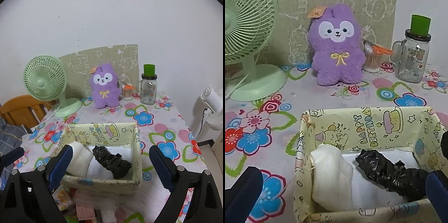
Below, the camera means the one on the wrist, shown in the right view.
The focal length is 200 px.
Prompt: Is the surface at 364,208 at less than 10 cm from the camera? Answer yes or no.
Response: no

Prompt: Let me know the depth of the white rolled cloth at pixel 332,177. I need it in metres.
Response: about 0.22 m

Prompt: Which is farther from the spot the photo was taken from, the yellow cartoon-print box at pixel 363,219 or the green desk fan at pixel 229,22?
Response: the green desk fan

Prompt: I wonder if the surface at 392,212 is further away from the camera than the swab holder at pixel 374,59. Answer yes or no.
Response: no

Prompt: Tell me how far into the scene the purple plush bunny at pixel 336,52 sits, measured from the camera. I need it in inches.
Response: about 18 in

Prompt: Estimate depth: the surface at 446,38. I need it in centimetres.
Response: about 59 cm

